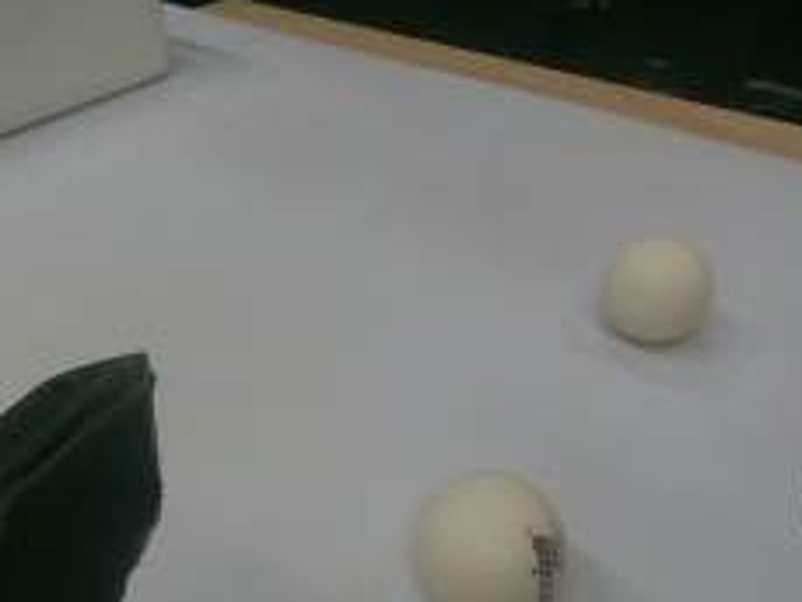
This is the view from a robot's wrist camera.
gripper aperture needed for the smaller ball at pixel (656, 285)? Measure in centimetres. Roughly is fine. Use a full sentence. The breadth of the smaller ball at pixel (656, 285) is about 4 cm.
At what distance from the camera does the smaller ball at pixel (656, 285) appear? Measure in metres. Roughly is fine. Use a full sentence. The depth of the smaller ball at pixel (656, 285) is 0.27 m.
